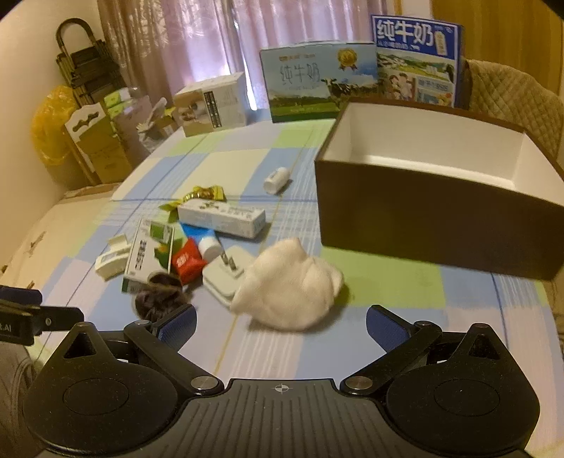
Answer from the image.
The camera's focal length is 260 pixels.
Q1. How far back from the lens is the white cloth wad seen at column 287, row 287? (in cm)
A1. 23.0 centimetres

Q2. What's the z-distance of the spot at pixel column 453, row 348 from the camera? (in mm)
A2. 72 millimetres

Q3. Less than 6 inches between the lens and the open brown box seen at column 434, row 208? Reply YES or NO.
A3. NO

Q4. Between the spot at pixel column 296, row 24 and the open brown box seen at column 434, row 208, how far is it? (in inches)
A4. 58.9 inches

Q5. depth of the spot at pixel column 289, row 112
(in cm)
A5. 61.0 centimetres

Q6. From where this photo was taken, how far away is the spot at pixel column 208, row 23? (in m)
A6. 1.131 metres

